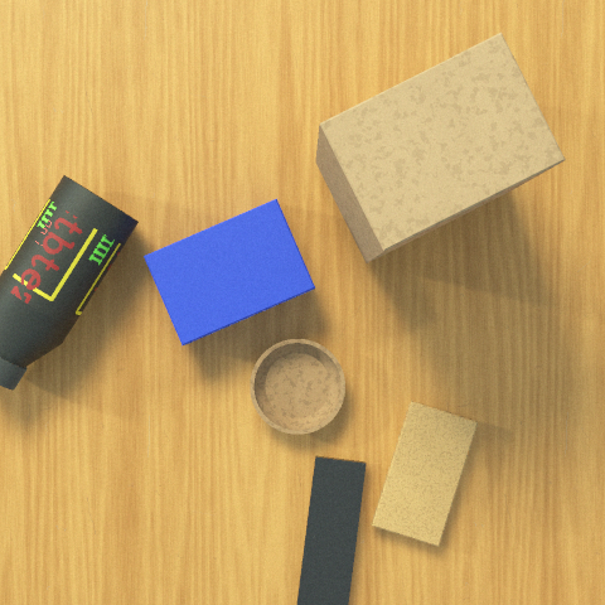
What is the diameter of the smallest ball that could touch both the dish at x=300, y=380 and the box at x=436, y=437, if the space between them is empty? 1.4 inches
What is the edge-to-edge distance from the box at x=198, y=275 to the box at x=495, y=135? 1.1 inches
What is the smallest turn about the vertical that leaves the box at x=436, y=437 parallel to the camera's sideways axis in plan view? 72 deg
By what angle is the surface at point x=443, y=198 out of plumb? 90 deg
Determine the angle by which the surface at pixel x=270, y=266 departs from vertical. 90 deg
